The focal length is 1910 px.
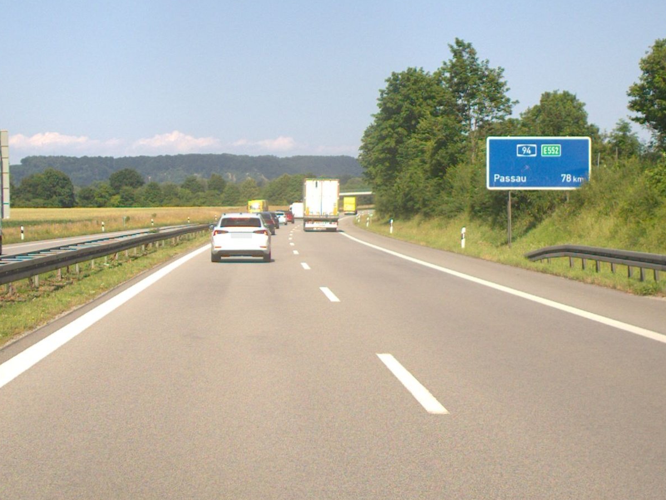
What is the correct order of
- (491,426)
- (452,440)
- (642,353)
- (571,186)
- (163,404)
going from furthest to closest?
(571,186)
(642,353)
(163,404)
(491,426)
(452,440)

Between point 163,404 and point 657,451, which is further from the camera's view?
point 163,404

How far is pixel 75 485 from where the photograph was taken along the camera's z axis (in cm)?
1039

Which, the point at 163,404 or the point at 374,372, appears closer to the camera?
the point at 163,404

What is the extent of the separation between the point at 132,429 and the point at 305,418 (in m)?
1.39

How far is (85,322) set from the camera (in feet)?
81.4

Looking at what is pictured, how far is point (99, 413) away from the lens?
552 inches

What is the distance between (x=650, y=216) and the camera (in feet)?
196

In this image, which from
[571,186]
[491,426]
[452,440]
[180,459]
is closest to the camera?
[180,459]

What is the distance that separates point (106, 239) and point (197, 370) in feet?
99.5

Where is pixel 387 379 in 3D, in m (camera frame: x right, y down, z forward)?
(0.49, 1.16, 17.21)

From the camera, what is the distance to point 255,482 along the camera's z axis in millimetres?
10616

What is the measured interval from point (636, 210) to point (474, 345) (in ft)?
134

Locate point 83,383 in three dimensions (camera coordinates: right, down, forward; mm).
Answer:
(-2140, 1144, 16323)

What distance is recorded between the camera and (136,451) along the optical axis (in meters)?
11.9

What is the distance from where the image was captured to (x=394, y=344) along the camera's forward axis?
21.3 metres

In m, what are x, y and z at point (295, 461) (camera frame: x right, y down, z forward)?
(-0.22, 1.27, 11.49)

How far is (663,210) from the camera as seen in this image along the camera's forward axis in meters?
57.5

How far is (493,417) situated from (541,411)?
2.51 ft

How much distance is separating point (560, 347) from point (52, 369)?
245 inches

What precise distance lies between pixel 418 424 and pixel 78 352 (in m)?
6.78

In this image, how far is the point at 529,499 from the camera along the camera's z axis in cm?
1009

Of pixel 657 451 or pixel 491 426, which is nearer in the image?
pixel 657 451
